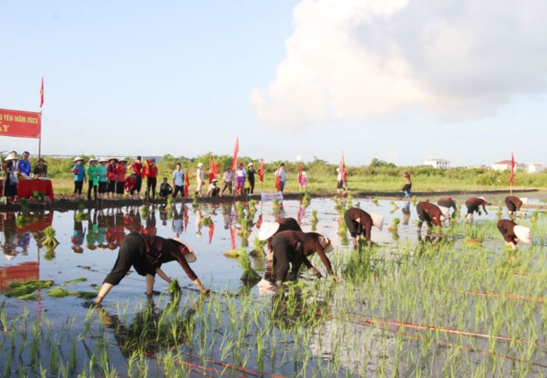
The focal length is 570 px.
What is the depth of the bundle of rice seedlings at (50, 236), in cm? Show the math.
Edges: (50, 226), (50, 247)
True span: about 35.4 cm
Span in the image = 247 - 226 = 21 px
Depth = focal length * true span / span in the image = 570 * 35.4 / 21 = 960.9 cm
